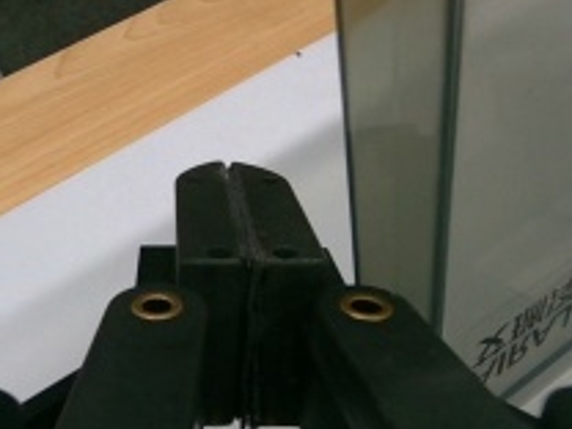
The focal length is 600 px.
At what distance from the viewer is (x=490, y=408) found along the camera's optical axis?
64 mm

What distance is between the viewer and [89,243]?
19.6 centimetres

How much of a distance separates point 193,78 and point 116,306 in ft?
0.72

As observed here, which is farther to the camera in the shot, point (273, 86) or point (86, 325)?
point (273, 86)

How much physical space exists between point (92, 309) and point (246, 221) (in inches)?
4.14

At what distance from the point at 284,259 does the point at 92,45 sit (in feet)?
0.82

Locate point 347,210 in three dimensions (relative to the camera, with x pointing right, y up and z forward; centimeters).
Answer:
(2.0, 0.1, 20.9)

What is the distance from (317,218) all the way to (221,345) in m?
0.12

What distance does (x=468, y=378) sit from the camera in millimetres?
68

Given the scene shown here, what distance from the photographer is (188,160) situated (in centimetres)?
22.0

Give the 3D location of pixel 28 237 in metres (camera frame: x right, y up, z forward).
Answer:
(-0.090, -0.008, 0.197)

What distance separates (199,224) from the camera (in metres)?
0.09

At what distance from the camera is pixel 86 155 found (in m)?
0.25

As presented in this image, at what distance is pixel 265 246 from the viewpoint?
8.9cm

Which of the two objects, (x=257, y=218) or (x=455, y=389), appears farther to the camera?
(x=257, y=218)

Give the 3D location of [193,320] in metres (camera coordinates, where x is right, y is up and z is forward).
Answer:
(-0.012, -0.013, 0.074)

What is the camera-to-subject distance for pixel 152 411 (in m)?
0.06

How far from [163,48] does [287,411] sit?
0.787 feet

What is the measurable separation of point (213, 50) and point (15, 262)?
15.1cm

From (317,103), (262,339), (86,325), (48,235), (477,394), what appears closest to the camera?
(477,394)

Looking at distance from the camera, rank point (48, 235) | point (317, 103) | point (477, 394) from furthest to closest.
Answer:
point (317, 103) > point (48, 235) > point (477, 394)

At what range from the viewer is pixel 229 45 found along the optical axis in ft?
0.97

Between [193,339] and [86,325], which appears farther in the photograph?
[86,325]
